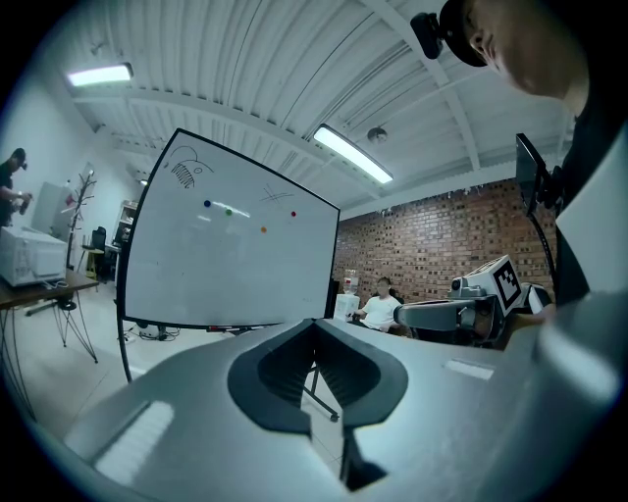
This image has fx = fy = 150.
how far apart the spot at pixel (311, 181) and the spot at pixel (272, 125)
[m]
They're about 1.37m apart.
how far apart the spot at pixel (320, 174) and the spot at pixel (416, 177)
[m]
They're about 1.69m apart.
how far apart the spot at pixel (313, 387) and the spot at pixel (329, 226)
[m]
They're about 1.37m apart.
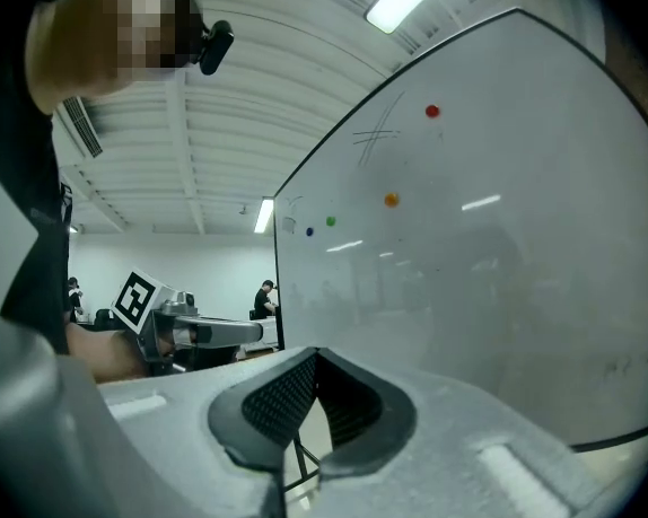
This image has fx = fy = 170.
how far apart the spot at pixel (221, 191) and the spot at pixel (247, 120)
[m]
They're about 1.41m apart.
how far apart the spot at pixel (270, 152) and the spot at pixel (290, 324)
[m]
They're about 2.10m apart.
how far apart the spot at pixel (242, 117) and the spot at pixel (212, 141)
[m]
They're about 0.49m apart.
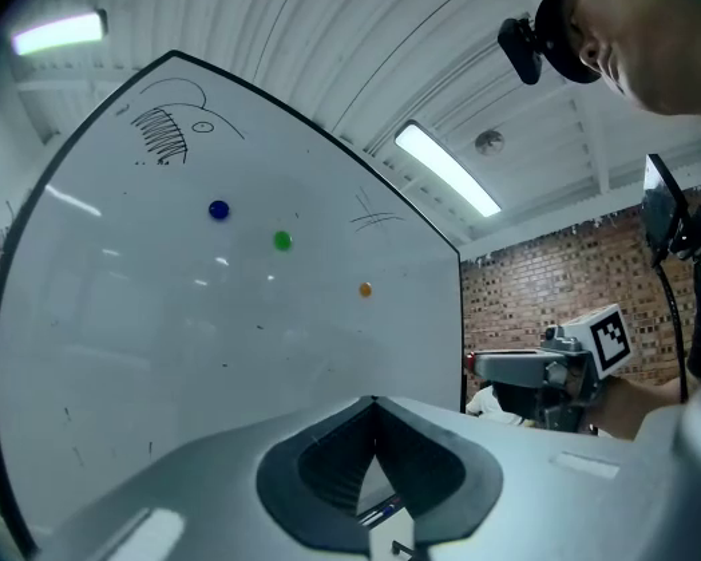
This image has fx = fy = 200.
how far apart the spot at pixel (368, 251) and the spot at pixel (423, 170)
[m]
They're about 1.82m apart.
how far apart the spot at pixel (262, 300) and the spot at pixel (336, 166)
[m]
They're about 0.36m apart.
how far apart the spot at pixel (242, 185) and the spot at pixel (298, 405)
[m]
They're about 0.37m apart.
